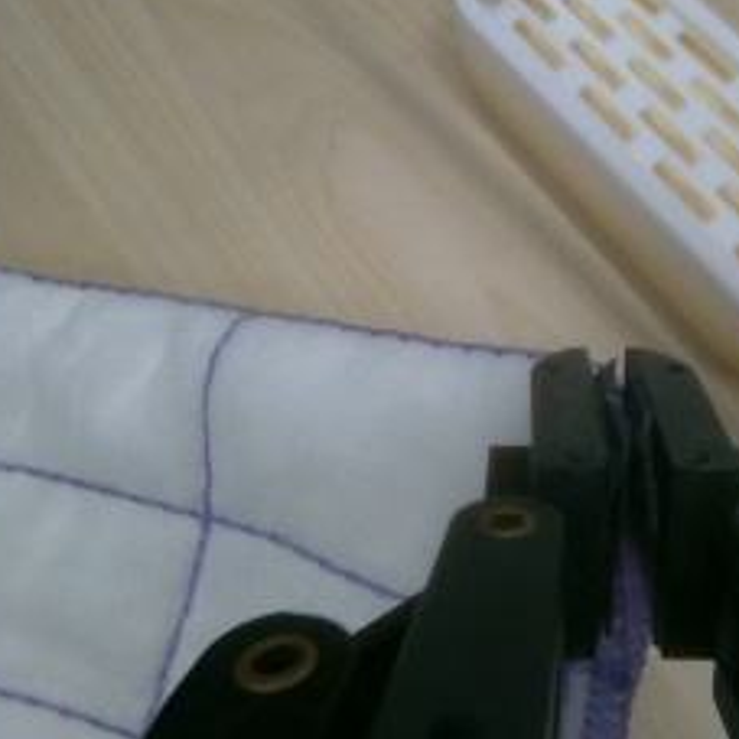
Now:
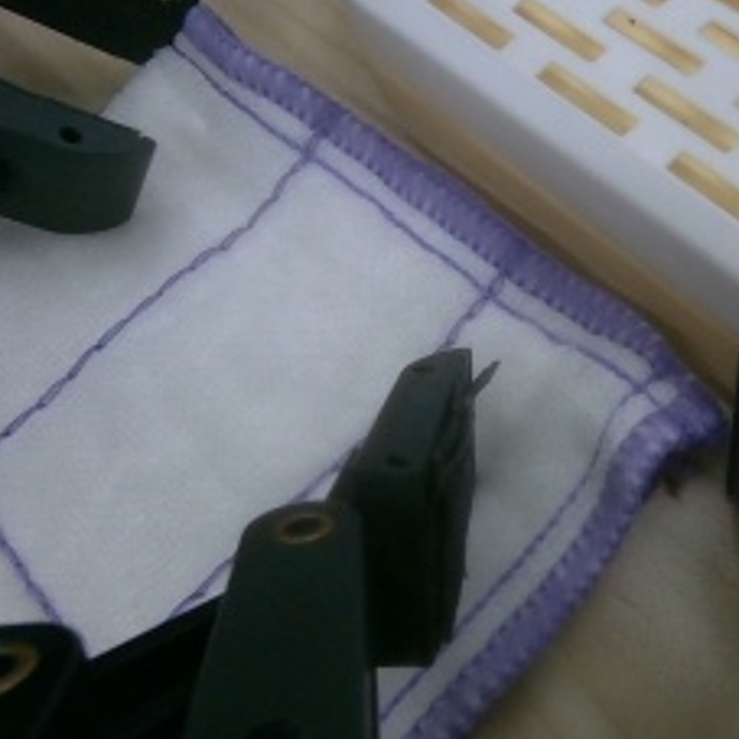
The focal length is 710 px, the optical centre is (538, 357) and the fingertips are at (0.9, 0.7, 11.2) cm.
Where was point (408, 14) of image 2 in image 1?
[499, 34]
